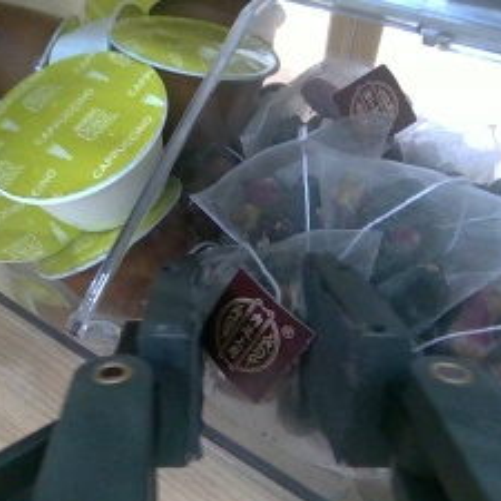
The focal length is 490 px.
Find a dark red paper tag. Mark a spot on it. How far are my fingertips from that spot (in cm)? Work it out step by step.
Where the fingertips would meet: pixel (249, 295), depth ≈ 11.2 cm
Dark red paper tag: pixel (252, 332), depth ≈ 8.7 cm
Ahead = object depth − fingertip depth = 8.7 − 11.2 = -2.5 cm
Right of the fingertips ≈ -0.1 cm
Down from the fingertips ≈ 0.5 cm
Straight-line distance = √(ahead² + right² + down²) = √((-2.5)² + (-0.1)² + 0.5²) = 2.6 cm
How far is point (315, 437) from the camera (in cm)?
8.3
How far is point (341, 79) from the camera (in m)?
0.14
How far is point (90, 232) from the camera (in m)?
0.13
